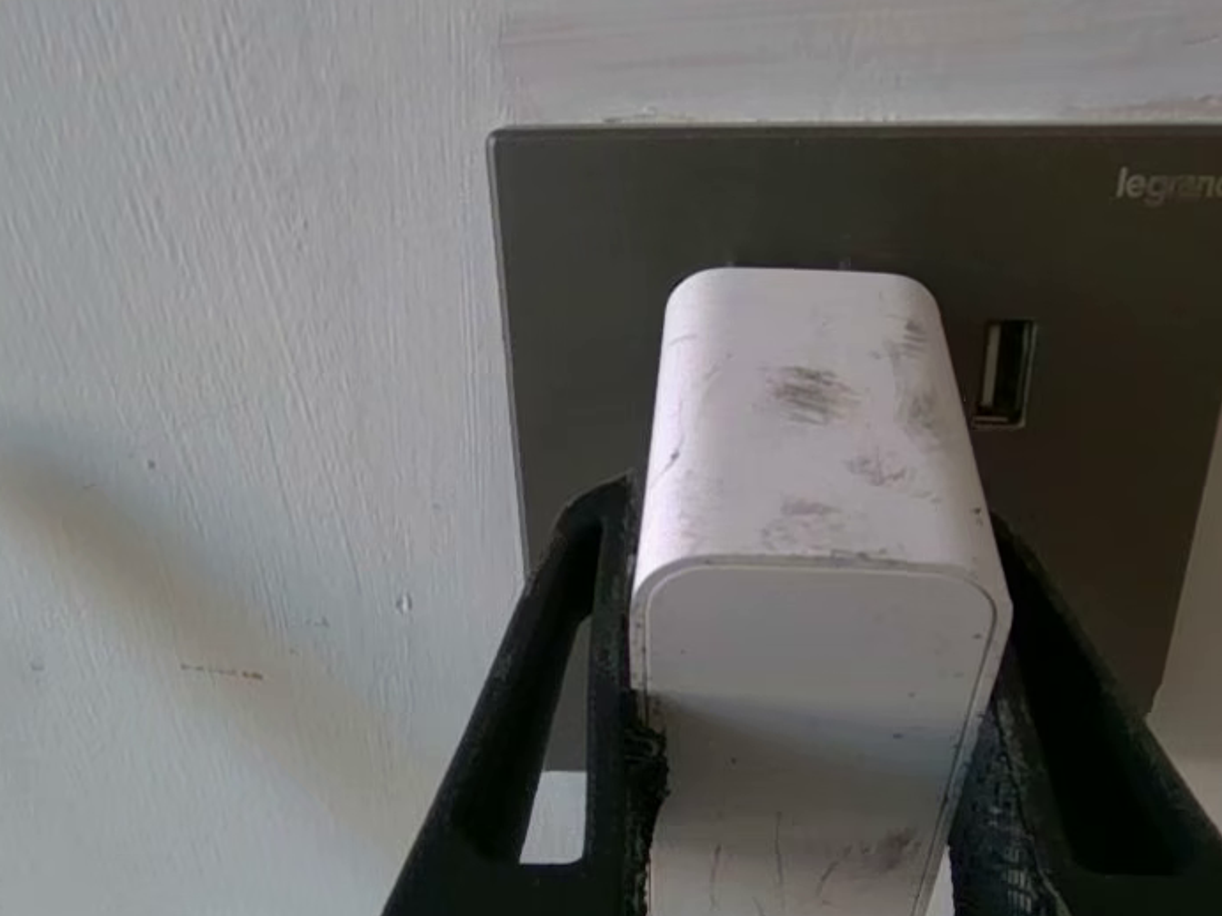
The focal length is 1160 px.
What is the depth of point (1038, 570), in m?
0.108
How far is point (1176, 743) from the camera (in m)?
0.161
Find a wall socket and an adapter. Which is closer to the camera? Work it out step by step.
Wall socket: pixel (1104, 274), depth ≈ 12.7 cm
Adapter: pixel (812, 628), depth ≈ 8.9 cm
Depths: 8.9 < 12.7
Closer to the camera: adapter
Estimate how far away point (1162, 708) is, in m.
0.159
